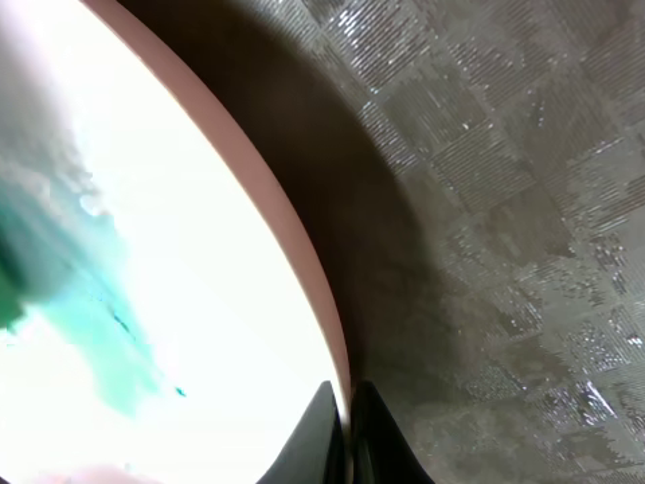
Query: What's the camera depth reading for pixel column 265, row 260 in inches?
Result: 4 inches.
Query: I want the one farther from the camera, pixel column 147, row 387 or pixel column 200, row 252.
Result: Pixel column 147, row 387.
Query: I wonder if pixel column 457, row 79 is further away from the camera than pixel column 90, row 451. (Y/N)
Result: N.
